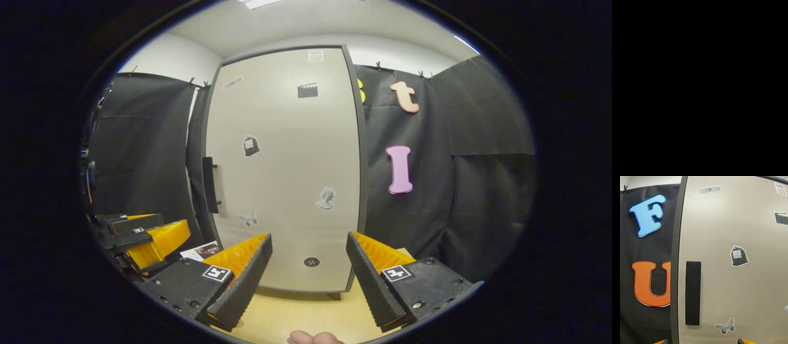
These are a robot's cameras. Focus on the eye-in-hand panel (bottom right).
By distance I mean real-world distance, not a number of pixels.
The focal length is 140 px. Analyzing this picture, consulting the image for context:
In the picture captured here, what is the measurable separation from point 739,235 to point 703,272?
0.12 metres

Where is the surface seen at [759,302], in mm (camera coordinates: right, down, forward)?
(126, 106, 280)

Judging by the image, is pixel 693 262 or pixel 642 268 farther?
pixel 642 268

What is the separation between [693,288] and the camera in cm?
27.4

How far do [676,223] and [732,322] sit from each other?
280 mm

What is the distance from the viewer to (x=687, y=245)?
29.1 cm

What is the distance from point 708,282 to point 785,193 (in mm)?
389

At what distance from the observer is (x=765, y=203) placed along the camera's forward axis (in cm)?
32.0

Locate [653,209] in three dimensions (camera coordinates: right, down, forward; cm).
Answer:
(-33.4, -39.4, 83.5)

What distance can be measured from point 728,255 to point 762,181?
11.76 inches

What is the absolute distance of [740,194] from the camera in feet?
1.05

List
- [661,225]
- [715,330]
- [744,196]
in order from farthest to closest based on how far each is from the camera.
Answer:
[661,225], [744,196], [715,330]

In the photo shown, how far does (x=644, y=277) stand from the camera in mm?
733

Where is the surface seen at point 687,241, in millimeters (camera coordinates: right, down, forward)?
(-34, -45, 293)

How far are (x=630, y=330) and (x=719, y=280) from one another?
74.9 cm

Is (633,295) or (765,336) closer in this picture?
(765,336)

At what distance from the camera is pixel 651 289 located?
0.72m

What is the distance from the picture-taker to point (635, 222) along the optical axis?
2.660 ft

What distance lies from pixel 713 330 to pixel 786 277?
0.740 feet

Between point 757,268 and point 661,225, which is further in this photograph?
point 661,225

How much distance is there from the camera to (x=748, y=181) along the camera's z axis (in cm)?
33.2

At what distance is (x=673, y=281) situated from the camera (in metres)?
0.28

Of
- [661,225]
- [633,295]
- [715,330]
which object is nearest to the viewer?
[715,330]
